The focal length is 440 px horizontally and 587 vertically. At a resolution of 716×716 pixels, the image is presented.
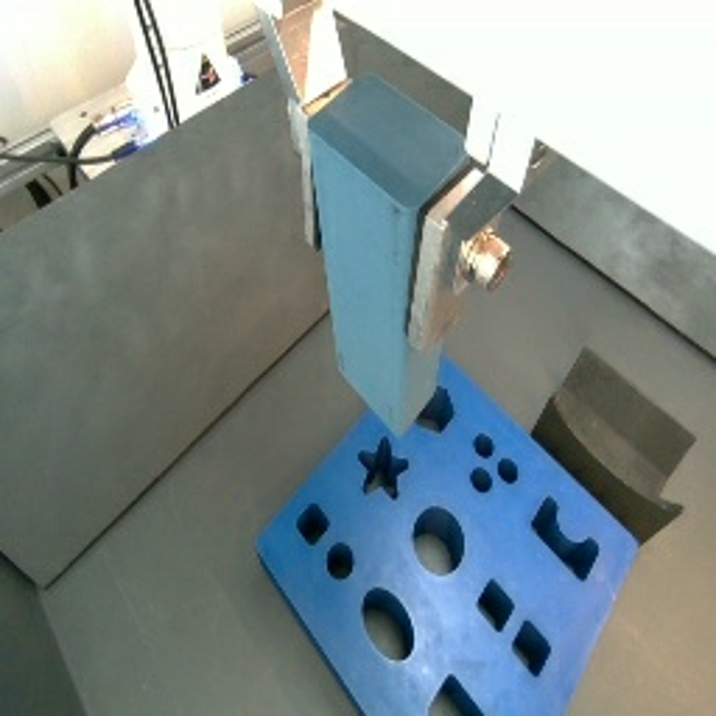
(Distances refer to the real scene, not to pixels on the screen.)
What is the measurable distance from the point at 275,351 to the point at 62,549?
241 mm

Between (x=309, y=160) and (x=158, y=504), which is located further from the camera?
(x=158, y=504)

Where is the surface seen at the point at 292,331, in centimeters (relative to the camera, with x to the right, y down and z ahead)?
(-6.5, -2.5, 49.9)

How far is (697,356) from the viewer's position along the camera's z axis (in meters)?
0.508

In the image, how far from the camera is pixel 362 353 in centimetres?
17.6

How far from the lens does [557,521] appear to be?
367mm

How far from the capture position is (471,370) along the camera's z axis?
494 millimetres

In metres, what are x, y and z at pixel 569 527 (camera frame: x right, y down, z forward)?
(0.184, 0.105, 0.365)

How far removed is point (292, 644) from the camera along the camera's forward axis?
1.203ft

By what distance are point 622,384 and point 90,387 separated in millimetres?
522

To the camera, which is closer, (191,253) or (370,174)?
(370,174)

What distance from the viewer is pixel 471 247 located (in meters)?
0.118

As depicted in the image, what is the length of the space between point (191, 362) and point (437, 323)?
35.6cm

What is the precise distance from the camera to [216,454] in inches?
17.48

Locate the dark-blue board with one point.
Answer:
(448, 560)

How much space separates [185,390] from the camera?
43.7 centimetres

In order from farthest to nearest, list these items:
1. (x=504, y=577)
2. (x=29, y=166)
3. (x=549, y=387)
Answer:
(x=29, y=166) → (x=549, y=387) → (x=504, y=577)

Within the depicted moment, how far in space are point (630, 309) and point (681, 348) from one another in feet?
0.206
